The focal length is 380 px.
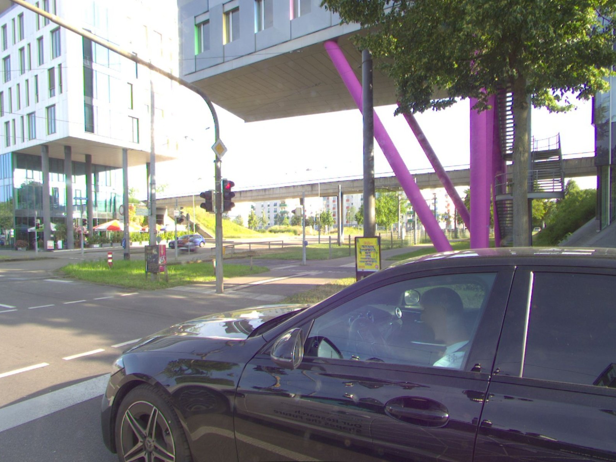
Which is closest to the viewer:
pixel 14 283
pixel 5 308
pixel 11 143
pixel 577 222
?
pixel 5 308

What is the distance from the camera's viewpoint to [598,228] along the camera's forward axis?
65.2ft

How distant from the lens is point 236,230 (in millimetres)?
73547

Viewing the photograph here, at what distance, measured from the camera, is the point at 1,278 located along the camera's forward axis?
42.4 ft

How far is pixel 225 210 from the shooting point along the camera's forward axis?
33.1 ft

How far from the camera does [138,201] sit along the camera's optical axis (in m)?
64.2

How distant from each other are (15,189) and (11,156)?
4006 millimetres

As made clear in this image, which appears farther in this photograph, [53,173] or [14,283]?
[53,173]

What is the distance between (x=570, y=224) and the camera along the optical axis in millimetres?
28791

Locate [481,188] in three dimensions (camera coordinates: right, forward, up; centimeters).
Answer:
(804, 1772, 189)

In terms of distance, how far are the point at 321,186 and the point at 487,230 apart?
2886 cm

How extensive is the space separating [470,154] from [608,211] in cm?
703

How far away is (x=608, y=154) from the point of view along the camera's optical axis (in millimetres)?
17250

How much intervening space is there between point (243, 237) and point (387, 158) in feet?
152

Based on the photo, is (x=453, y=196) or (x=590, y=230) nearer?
(x=590, y=230)

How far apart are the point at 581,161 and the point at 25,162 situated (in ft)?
188

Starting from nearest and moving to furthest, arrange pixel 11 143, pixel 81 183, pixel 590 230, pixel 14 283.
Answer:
pixel 14 283, pixel 590 230, pixel 11 143, pixel 81 183

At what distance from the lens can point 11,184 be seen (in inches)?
1695

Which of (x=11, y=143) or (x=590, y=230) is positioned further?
(x=11, y=143)

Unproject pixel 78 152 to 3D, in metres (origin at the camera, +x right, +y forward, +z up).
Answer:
(-26.52, 43.35, 8.69)

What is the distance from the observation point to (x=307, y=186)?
155 feet

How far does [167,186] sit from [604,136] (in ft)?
227

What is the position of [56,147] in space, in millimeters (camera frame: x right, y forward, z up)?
(-27321, 40615, 8668)
